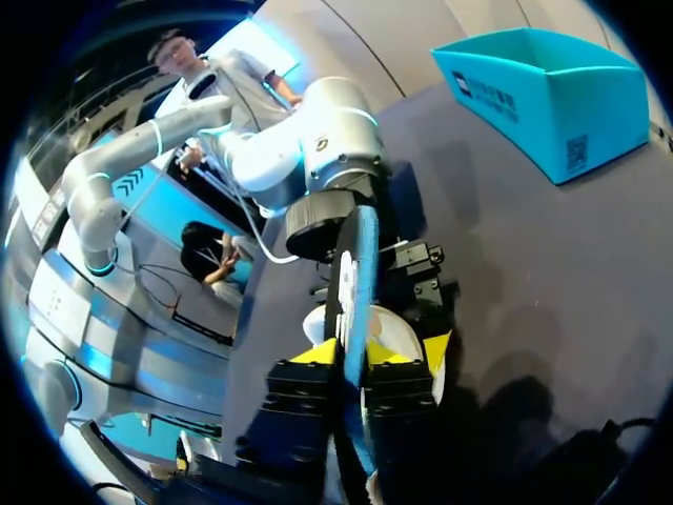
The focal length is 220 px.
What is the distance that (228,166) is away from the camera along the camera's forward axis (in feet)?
1.327

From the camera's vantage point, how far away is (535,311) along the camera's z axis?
142 millimetres

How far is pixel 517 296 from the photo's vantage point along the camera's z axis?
161mm

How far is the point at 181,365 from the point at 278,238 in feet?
1.719

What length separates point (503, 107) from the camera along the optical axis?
0.199 meters

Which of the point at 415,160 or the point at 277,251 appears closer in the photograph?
the point at 415,160

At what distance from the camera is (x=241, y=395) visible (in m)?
0.323

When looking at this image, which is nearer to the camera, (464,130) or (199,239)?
(464,130)

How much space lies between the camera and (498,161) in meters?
0.242

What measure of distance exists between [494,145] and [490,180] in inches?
3.31

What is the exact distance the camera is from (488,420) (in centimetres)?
12.1

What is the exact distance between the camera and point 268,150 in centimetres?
25.1

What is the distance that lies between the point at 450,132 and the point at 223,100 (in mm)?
554

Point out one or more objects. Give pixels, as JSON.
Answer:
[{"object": "thin insole", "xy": [354, 268]}]

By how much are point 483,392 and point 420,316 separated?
95mm

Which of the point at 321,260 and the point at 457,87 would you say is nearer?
the point at 321,260

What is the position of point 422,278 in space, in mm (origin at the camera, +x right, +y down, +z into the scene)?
(56, 16, 169)

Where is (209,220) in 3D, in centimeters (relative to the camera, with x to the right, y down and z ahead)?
(-166.2, -44.8, 219.0)
